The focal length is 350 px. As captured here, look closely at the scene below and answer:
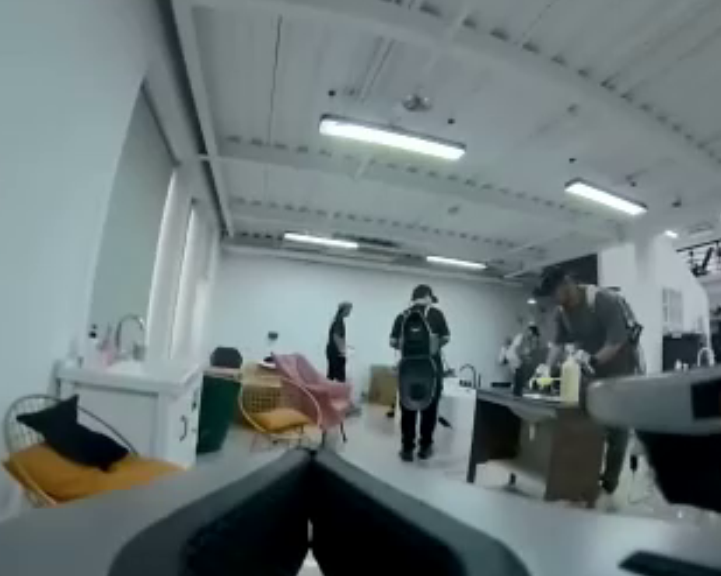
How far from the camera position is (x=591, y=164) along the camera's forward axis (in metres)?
3.235

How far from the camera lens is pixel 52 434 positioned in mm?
732

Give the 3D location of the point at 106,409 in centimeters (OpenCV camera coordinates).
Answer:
(-95.1, 47.4, 108.7)

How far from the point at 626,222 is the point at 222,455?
570.8 cm

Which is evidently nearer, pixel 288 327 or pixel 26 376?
pixel 26 376

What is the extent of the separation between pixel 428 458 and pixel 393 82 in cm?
320.6

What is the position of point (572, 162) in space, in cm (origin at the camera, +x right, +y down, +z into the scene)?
(216.8, -124.5, 325.9)

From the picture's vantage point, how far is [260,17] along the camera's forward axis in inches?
69.71

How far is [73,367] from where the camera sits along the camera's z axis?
1061mm

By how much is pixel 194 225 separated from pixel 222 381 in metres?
2.135

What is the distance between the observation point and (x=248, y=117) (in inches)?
111.96

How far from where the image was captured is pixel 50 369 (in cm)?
99.5

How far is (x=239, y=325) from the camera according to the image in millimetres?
4377

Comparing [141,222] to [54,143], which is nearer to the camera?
[54,143]

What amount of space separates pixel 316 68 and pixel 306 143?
3.457ft

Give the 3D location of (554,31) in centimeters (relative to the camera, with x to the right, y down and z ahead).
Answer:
(123.6, -154.3, 177.8)

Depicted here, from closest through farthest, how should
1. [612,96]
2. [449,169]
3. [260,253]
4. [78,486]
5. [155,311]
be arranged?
1. [78,486]
2. [612,96]
3. [155,311]
4. [449,169]
5. [260,253]

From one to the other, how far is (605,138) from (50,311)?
4056 mm

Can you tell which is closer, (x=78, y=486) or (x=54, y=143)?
(x=78, y=486)

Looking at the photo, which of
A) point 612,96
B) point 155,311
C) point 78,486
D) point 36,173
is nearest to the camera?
point 78,486

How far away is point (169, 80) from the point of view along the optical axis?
1.894 meters

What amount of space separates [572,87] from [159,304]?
3.624 metres

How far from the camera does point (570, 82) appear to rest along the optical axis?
6.668 feet
